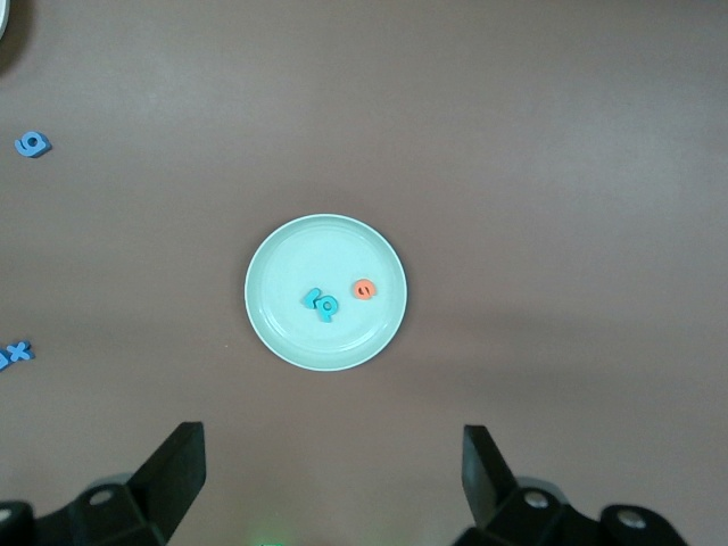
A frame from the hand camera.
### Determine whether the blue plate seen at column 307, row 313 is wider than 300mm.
No

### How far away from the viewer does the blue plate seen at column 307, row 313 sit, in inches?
Approx. 22.1in

